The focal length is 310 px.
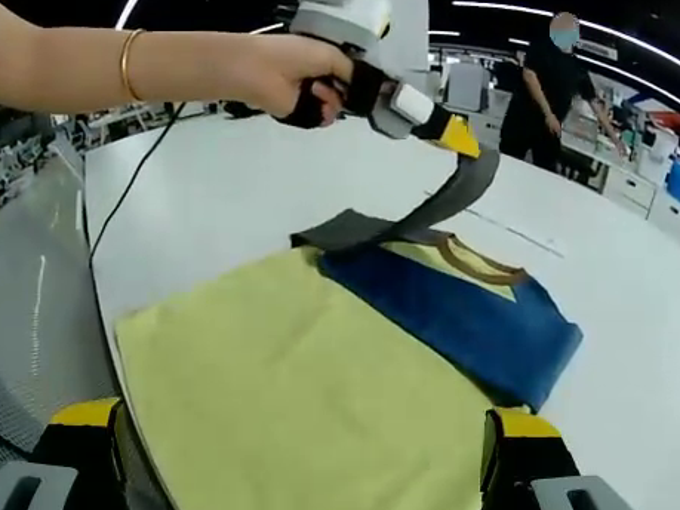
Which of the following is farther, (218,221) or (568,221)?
(568,221)

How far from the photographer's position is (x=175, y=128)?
4.458 feet

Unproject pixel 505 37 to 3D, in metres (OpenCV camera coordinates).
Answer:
(3.638, -4.492, 4.724)

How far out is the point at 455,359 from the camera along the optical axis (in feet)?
0.85

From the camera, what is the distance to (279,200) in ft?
1.76

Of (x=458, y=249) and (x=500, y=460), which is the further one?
(x=458, y=249)

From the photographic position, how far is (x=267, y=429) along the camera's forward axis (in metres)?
0.20

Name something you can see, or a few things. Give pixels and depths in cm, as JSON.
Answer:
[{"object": "yellow-and-blue garment", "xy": [319, 396], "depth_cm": 22.8}]

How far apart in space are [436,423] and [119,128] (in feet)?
19.10

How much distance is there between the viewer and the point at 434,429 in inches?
8.03

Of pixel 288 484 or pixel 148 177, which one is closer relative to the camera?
pixel 288 484

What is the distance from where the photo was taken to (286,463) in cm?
17.9

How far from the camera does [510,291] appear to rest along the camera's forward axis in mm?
341

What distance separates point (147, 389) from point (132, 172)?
0.76 m

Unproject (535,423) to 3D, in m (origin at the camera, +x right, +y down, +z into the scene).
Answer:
(0.068, 0.055, 0.080)

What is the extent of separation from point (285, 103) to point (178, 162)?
73.6 centimetres

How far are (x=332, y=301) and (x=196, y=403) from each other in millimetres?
168

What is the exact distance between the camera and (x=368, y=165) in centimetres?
72.8
